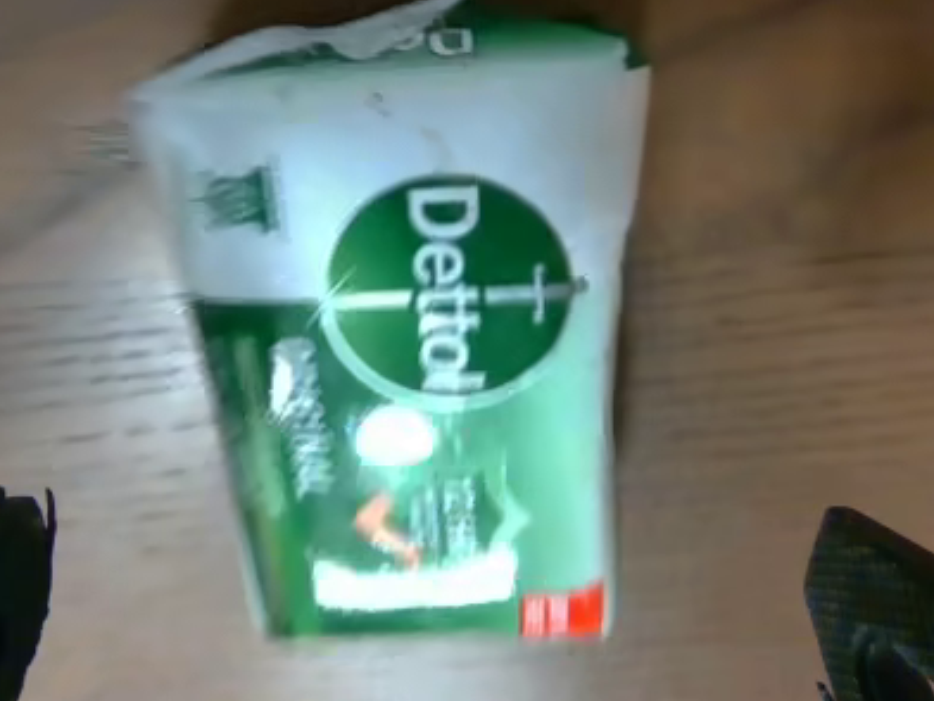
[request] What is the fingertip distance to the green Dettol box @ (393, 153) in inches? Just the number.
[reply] 2.0
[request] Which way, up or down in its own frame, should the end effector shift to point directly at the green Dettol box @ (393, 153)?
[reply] up
